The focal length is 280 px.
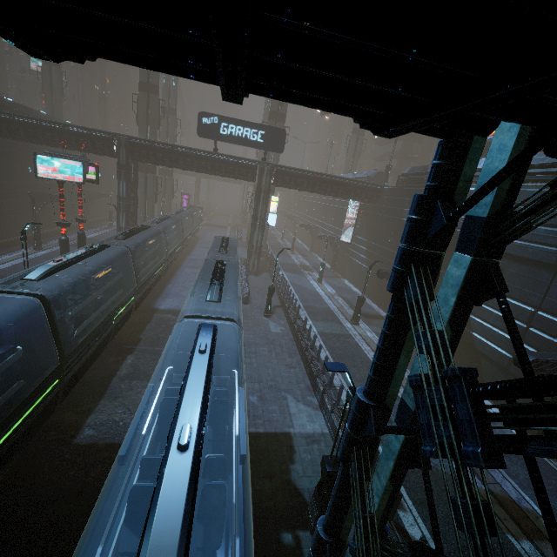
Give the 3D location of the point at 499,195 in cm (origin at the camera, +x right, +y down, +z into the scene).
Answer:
(270, -102, 341)

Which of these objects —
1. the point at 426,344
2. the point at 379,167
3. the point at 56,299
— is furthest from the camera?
the point at 379,167

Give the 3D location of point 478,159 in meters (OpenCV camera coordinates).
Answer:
(2.32, -1.38, 3.23)

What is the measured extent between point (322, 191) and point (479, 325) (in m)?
19.2

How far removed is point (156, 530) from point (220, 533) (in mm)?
1931

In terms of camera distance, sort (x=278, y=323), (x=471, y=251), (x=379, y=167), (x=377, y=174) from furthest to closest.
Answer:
(x=379, y=167), (x=377, y=174), (x=278, y=323), (x=471, y=251)

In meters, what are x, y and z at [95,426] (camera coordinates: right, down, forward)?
(-7.72, 6.22, 11.74)

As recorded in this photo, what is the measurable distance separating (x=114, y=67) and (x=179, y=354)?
3873 inches

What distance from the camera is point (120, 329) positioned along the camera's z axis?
56.4 ft

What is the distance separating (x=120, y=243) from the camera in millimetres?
20203

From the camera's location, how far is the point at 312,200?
189 ft

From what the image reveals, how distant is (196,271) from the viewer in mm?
33750

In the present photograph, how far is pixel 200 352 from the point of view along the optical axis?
711 centimetres

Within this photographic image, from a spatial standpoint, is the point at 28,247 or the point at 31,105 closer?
the point at 28,247

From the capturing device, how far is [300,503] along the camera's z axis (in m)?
9.09

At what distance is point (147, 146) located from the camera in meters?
25.9

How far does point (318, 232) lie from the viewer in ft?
167

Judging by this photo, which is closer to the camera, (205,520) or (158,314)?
(205,520)

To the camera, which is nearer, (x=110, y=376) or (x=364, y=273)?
(x=110, y=376)

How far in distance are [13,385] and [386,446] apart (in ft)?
34.9

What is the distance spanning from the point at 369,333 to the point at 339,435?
1236 cm

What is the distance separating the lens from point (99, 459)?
34.2 ft

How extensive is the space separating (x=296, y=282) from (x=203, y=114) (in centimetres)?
1887
